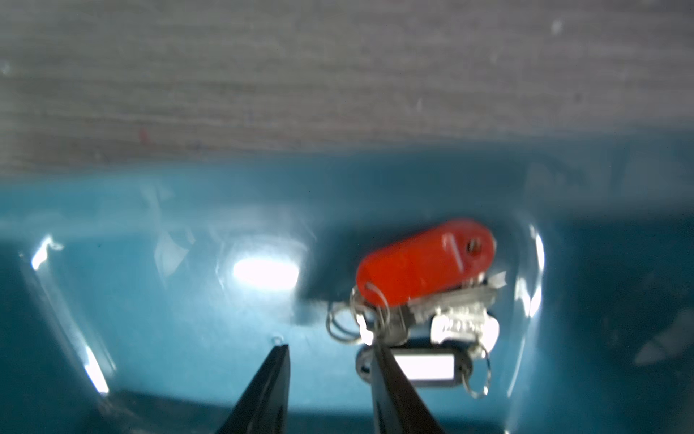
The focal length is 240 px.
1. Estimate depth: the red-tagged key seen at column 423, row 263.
I'd say 8.6 centimetres.
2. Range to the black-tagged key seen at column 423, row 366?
I'd estimate 10.0 centimetres.
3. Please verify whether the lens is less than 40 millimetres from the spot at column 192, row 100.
no
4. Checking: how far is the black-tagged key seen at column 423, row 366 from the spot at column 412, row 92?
approx 9.7 centimetres
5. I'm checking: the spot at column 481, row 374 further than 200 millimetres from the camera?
no
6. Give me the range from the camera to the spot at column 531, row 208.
Roughly 8.2 centimetres.
